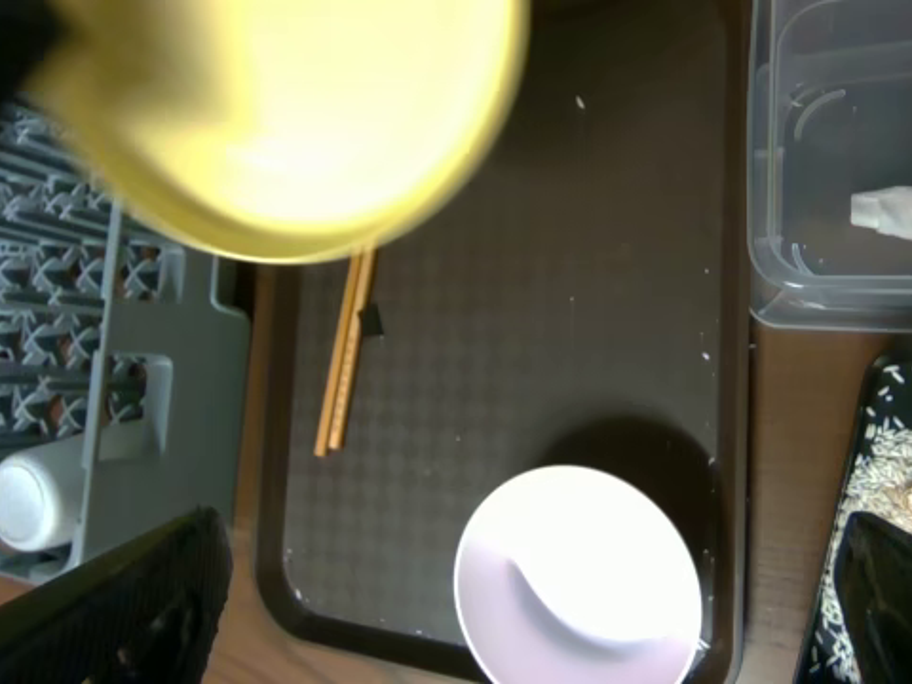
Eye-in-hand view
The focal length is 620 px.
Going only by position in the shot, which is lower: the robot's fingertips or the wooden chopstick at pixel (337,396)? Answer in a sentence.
The robot's fingertips are lower in the shot.
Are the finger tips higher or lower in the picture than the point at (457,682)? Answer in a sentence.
In the picture, the finger tips appear higher than the point at (457,682).
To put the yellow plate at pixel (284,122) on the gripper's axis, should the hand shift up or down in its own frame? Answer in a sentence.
In the gripper frame, the vertical direction toward the yellow plate at pixel (284,122) is up.
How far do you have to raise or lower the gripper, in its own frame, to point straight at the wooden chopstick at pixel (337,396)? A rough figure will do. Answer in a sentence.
The up/down move of the end effector in its own frame that lines it up with the wooden chopstick at pixel (337,396) is 0.12 metres down.
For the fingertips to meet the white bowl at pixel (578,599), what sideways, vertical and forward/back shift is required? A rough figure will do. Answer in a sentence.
That's 0.03 metres to the right, 0.19 metres down and 0.17 metres forward.
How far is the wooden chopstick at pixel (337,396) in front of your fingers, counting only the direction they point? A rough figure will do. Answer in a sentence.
The wooden chopstick at pixel (337,396) is 0.27 metres ahead.
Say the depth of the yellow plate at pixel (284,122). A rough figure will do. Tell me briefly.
Approximately 0.23 metres.
